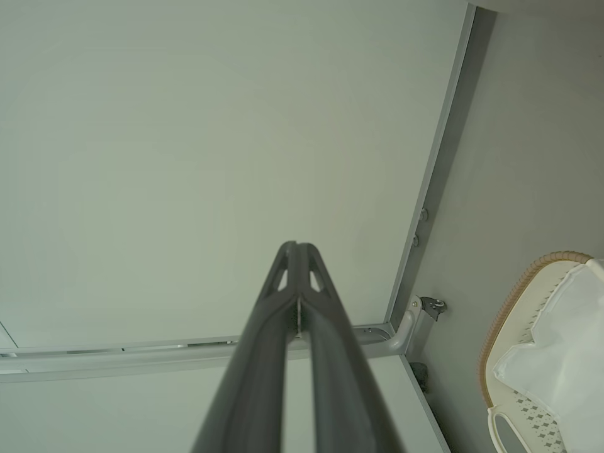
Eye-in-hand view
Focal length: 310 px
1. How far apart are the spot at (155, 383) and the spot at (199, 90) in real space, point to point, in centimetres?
~73.1 centimeters.
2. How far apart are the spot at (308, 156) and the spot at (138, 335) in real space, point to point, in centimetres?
~71.4 centimeters.
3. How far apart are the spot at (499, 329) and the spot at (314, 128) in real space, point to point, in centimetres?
~49.6 centimeters.
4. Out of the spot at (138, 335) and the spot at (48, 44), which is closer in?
The spot at (48, 44).
